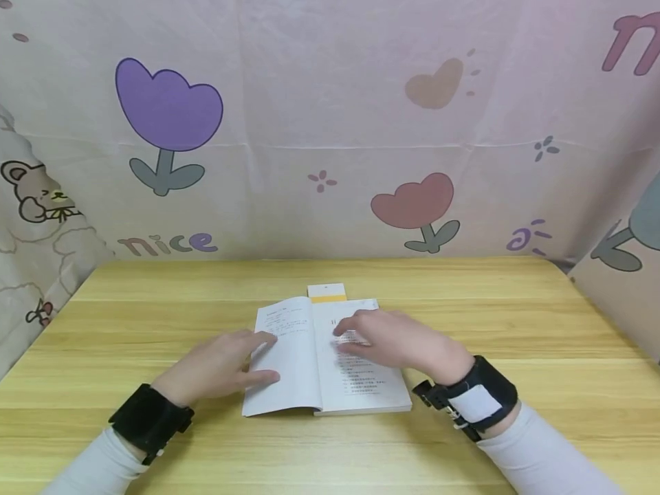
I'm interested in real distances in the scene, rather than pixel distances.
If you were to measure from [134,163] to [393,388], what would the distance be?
0.548m

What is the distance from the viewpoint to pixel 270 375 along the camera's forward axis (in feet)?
1.435

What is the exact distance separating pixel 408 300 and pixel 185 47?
1.824 ft

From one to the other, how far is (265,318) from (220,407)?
0.546ft

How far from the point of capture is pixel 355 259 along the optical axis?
28.07 inches

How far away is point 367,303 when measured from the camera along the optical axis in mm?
588

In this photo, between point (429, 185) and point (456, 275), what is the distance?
0.731 ft

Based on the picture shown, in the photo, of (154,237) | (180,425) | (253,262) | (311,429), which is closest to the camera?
(180,425)

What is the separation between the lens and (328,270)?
0.676m

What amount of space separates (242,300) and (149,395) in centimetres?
28.9

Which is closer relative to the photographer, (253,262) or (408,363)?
(408,363)

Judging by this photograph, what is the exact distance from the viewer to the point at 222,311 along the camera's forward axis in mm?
580

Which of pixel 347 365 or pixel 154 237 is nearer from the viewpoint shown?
pixel 347 365

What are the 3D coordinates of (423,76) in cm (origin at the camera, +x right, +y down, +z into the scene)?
(12.5, -25.5, 44.1)

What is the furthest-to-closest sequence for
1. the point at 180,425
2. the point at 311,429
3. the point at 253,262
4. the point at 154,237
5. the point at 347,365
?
the point at 253,262 > the point at 154,237 > the point at 347,365 > the point at 311,429 > the point at 180,425

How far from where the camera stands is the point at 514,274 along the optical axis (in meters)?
0.698

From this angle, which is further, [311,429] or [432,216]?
[432,216]

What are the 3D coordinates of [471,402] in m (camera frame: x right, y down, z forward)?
(0.140, 0.171, 0.333)

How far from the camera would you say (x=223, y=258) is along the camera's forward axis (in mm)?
685

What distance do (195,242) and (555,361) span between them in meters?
0.671

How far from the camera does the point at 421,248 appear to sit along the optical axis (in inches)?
28.22

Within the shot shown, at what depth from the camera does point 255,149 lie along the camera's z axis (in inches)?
19.23

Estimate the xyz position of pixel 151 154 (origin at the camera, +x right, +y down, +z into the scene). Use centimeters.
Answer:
(-28.0, -16.2, 47.4)
